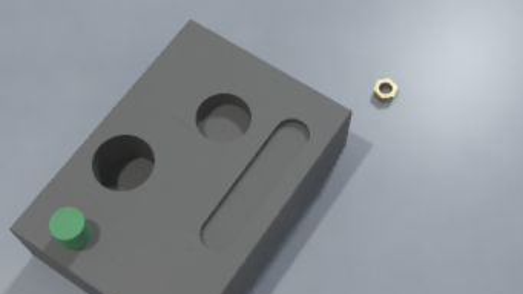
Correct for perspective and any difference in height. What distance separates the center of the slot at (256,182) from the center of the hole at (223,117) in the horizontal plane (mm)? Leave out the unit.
32
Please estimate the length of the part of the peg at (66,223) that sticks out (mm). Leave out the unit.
12
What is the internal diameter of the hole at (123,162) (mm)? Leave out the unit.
25
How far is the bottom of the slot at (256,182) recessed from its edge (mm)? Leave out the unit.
3
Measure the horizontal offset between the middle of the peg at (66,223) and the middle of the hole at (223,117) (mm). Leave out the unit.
76
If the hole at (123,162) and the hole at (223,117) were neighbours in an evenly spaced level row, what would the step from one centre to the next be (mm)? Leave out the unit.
45
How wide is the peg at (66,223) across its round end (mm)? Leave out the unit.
13
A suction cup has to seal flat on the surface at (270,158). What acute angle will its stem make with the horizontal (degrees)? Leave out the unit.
90
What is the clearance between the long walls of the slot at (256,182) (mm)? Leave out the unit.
15
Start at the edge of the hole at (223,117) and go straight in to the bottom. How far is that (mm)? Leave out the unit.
9
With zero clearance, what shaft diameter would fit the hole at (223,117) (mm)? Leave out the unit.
23
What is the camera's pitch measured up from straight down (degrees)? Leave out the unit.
26
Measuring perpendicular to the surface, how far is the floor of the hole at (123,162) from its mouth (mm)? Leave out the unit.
21
